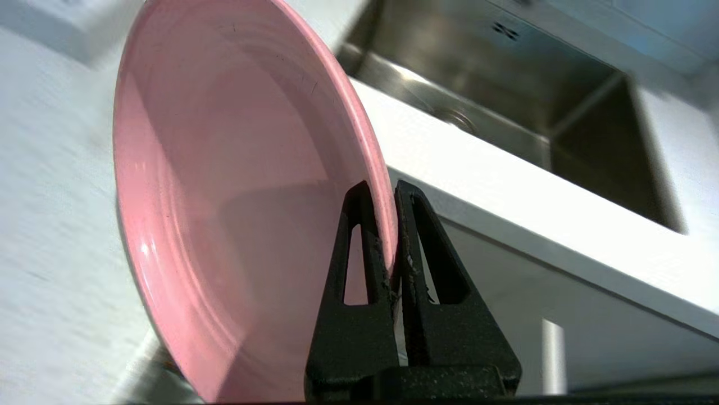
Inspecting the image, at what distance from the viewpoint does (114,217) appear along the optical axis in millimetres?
279

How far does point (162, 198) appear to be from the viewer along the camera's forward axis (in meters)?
0.229

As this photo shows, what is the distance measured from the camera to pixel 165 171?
22.6 cm

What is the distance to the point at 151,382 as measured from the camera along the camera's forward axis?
0.227m
